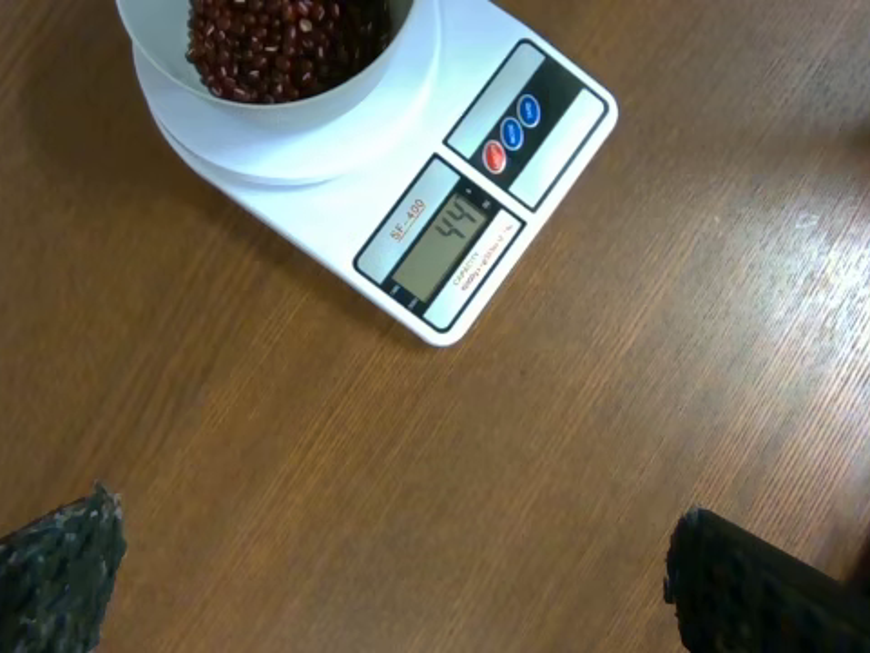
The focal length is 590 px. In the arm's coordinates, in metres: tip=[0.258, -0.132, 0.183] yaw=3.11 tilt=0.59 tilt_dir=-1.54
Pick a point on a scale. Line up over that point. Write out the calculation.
Scale: pixel (414, 189)
Where the gripper would land: (418, 448)
Offset right in the image ~ -0.003 m
Offset up in the image ~ 0.122 m
Image right, in the arm's axes = (cos(yaw), sin(yaw)) = (cos(3.11), sin(3.11)) = (-1.000, 0.032)
Image up, in the arm's axes = (-sin(yaw), cos(yaw)) = (-0.032, -1.000)
Move = offset right * image right + offset up * image up = -0.003 * (-1.000, 0.032) + 0.122 * (-0.032, -1.000) = (-0.001, -0.122) m
Target = tip + move = (0.258, -0.132) + (-0.001, -0.122) = (0.257, -0.254) m
Distance to move = sqrt((-0.001)**2 + (-0.122)**2) = 0.122 m
Lined up already (within 0.02 m)? 0.122 >= 0.02, so no
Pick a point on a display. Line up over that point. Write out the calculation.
Display: pixel (454, 227)
Where the gripper would land: (418, 448)
Offset right in the image ~ 0.017 m
Offset up in the image ~ 0.105 m
Image right, in the arm's axes = (cos(yaw), sin(yaw)) = (cos(3.11), sin(3.11)) = (-1.000, 0.032)
Image up, in the arm's axes = (-sin(yaw), cos(yaw)) = (-0.032, -1.000)
Move = offset right * image right + offset up * image up = 0.017 * (-1.000, 0.032) + 0.105 * (-0.032, -1.000) = (-0.020, -0.104) m
Target = tip + move = (0.258, -0.132) + (-0.020, -0.104) = (0.238, -0.236) m
Distance to move = sqrt((-0.020)**2 + (-0.104)**2) = 0.106 m
Lined up already (within 0.02 m)? 0.106 >= 0.02, so no
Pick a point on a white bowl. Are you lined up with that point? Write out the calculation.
White bowl: pixel (156, 44)
Where the gripper would land: (418, 448)
Offset right in the image ~ -0.107 m
Offset up in the image ~ 0.166 m
Image right, in the arm's axes = (cos(yaw), sin(yaw)) = (cos(3.11), sin(3.11)) = (-1.000, 0.032)
Image up, in the arm's axes = (-sin(yaw), cos(yaw)) = (-0.032, -1.000)
Move = offset right * image right + offset up * image up = -0.107 * (-1.000, 0.032) + 0.166 * (-0.032, -1.000) = (0.102, -0.169) m
Target = tip + move = (0.258, -0.132) + (0.102, -0.169) = (0.360, -0.301) m
Distance to move = sqrt(0.102**2 + (-0.169)**2) = 0.197 m
Lined up (within 0.02 m)? 0.197 >= 0.02, so no
